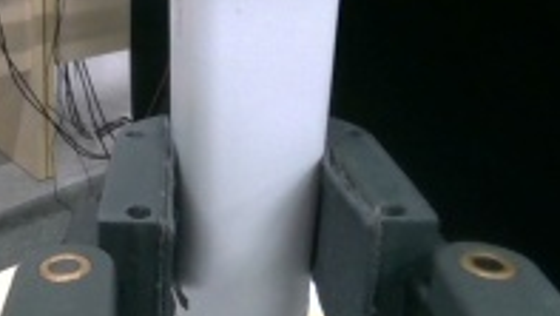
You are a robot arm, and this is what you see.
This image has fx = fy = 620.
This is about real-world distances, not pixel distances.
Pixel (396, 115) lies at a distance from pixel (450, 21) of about 16.0 cm.
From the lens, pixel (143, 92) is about 137.6 cm away.
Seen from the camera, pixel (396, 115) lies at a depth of 97.3 cm.
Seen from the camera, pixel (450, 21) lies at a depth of 88.8 cm.
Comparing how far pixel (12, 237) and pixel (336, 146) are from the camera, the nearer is pixel (336, 146).
